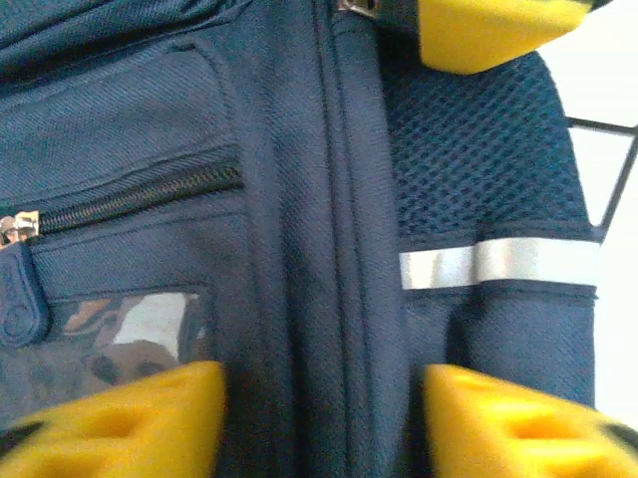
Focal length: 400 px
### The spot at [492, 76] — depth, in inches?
4.4 inches.

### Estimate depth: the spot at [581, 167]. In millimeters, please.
133 millimeters.

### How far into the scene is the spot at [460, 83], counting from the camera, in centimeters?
11.4 centimeters.

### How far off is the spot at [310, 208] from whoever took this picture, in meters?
0.094 meters.

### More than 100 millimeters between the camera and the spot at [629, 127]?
Yep.

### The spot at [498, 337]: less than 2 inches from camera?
Nope.

